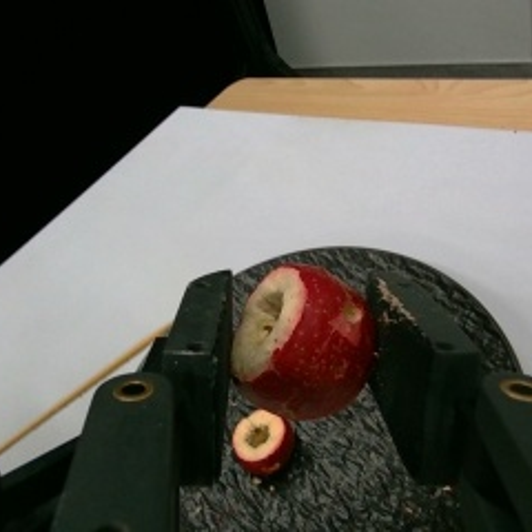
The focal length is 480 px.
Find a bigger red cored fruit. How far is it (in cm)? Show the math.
Location: (311, 342)
Edge pixels: (242, 321), (369, 366)
Size in pixels = sqrt((369 - 242)**2 + (366 - 321)**2) = 135 px
Actual size ~ 2.6 cm
Depth = focal length * actual size / size in pixels = 480 * 2.6 / 135 = 9.2 cm
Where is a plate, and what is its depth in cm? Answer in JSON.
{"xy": [486, 326], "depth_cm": 22.2}
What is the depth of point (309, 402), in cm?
9.1
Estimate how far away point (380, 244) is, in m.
0.314
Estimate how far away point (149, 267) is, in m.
0.403
